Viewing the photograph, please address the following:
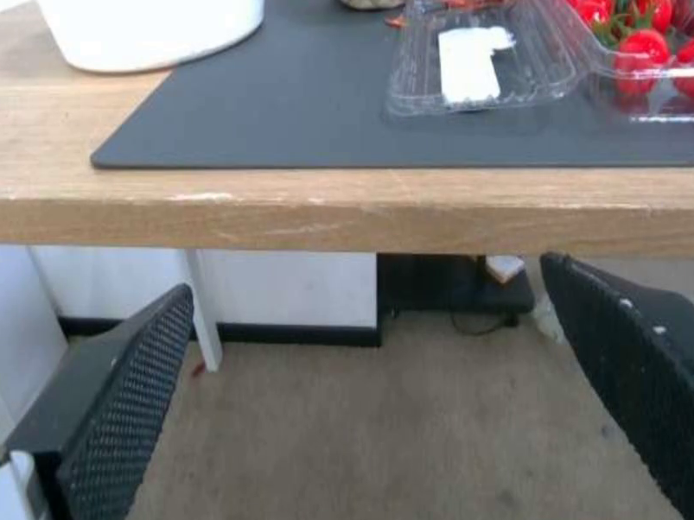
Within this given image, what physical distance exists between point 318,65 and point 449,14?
0.451ft

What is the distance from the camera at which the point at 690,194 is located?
0.19 meters

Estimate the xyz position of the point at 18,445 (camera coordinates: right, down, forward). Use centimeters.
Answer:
(-5.3, 2.3, 6.6)

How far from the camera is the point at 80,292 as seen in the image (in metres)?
1.11

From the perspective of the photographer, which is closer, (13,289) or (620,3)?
(620,3)

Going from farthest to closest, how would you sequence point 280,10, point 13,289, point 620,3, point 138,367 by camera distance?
point 13,289 > point 280,10 > point 620,3 > point 138,367

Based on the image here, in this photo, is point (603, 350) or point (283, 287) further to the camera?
point (283, 287)

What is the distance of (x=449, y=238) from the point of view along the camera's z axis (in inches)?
7.74

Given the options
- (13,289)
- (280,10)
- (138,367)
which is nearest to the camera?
(138,367)

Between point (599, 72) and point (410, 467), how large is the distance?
0.80 meters

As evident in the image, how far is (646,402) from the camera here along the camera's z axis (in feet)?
0.28

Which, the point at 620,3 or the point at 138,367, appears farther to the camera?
the point at 620,3

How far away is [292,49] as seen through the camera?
1.143 feet

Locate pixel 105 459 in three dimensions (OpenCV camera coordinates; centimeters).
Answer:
(-4.4, 2.7, 7.5)

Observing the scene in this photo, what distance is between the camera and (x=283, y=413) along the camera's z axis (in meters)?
1.00

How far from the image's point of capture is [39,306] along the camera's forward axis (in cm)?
105.1

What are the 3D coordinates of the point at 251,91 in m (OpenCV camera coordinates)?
(-0.067, -0.088, 0.290)

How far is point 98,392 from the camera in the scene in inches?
2.99

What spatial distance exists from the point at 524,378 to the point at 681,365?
1.06 m

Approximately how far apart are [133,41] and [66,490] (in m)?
0.32

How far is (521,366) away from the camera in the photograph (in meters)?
1.08

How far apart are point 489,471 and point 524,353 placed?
0.30m

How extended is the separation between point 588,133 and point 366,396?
2.818ft
